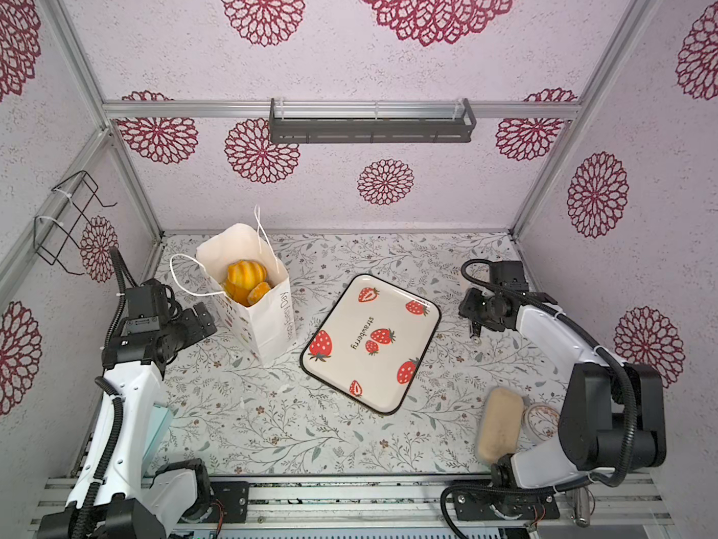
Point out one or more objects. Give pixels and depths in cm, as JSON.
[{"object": "metal handled tool", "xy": [584, 510], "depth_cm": 73.3}]
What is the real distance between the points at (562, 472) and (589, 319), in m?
0.570
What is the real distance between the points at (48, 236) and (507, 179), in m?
1.176
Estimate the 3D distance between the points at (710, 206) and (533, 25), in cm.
49.8
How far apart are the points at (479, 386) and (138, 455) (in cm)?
77.3
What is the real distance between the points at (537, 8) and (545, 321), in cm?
67.0
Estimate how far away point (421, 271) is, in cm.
115.0
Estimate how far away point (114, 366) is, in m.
0.519
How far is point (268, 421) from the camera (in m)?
0.864
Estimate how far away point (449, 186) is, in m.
1.157
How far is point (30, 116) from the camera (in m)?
0.734
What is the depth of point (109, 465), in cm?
42.1
